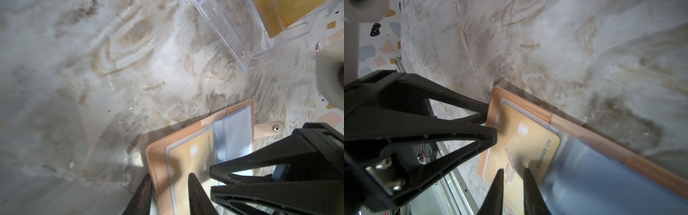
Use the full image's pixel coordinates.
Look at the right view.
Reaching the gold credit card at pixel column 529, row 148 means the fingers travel 1.4 cm to the right, 1.8 cm up and 0.8 cm forward.
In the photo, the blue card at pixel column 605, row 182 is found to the right of the gripper.
